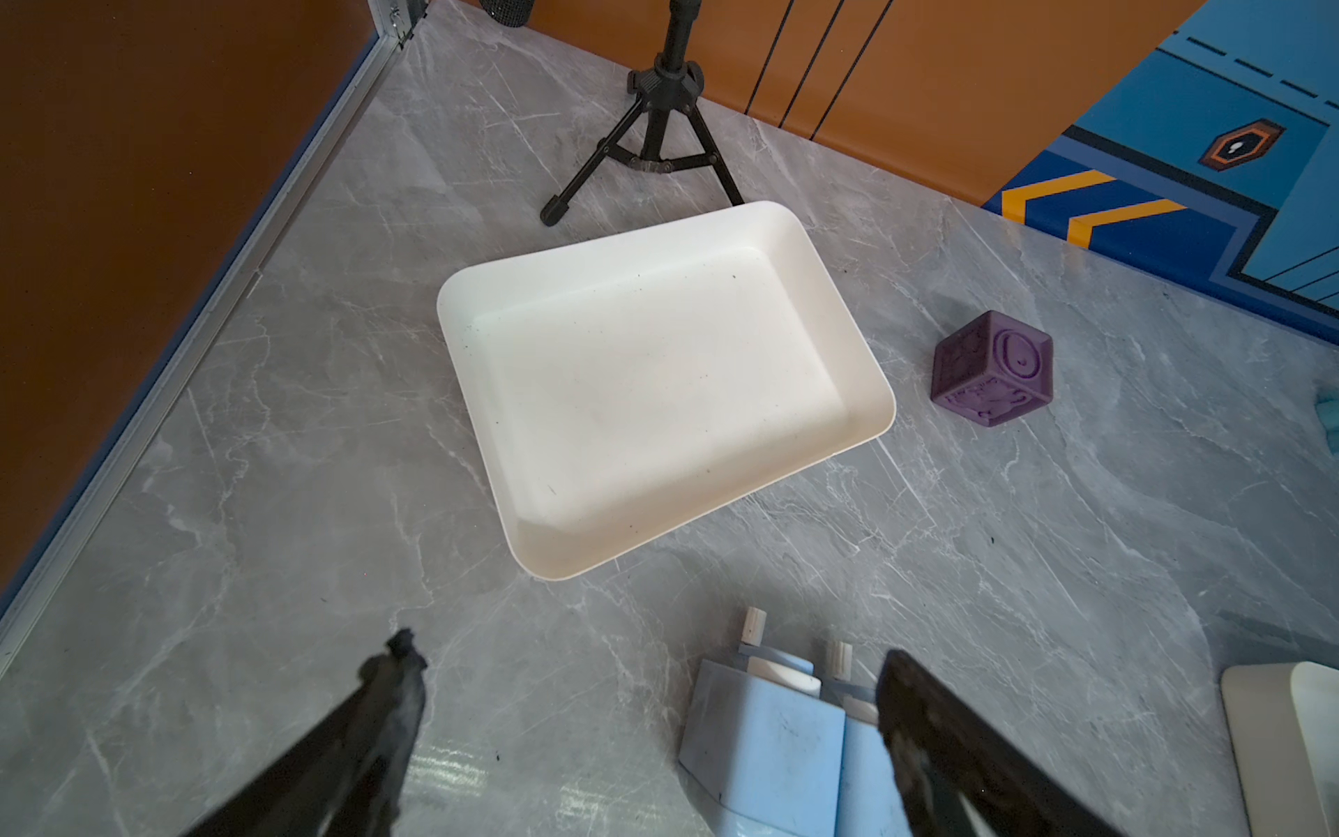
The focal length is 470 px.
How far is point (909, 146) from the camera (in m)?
0.480
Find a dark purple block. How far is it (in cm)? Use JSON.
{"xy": [992, 361], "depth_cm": 34.3}
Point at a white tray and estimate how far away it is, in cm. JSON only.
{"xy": [667, 367], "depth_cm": 34.4}
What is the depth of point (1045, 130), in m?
0.441
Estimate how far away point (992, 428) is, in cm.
39.1
